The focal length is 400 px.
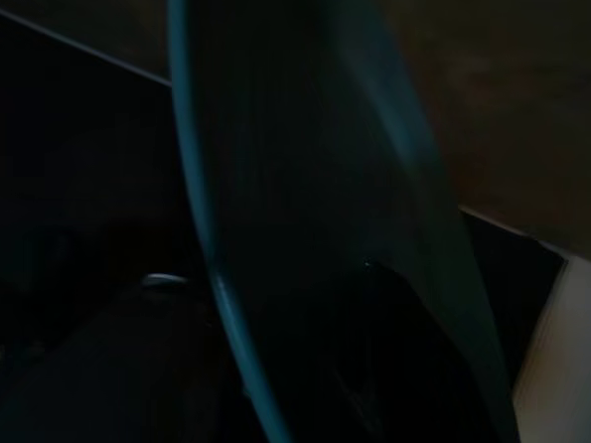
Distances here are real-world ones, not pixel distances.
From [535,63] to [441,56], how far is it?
0.060m

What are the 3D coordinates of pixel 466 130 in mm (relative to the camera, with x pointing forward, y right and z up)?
(366, 156, 83)

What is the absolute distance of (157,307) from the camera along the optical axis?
7.0 centimetres

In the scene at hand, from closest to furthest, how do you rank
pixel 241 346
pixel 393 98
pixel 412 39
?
pixel 241 346 → pixel 393 98 → pixel 412 39

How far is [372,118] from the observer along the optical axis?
0.536ft

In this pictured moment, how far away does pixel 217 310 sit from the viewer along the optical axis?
6.6 centimetres

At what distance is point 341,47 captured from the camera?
5.60 inches

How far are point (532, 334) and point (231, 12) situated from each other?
624 millimetres

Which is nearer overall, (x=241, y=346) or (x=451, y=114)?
(x=241, y=346)

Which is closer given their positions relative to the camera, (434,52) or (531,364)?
(434,52)

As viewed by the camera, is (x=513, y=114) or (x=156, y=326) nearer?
(x=156, y=326)

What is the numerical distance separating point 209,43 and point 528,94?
0.290m

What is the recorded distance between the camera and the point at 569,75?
0.836 ft

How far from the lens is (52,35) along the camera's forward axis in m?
0.591

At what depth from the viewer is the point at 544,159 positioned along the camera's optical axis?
0.364 metres

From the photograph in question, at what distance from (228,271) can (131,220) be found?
0.589 metres

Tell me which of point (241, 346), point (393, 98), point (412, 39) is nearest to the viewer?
point (241, 346)

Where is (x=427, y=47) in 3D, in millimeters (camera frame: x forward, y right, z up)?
(281, 93, 123)

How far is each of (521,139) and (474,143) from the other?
44 mm

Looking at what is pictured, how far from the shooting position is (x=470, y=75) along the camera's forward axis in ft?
0.957

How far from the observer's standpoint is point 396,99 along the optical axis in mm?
181

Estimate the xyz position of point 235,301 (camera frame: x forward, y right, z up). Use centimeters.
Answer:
(6.1, -0.9, -1.2)

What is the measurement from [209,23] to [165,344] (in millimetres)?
56
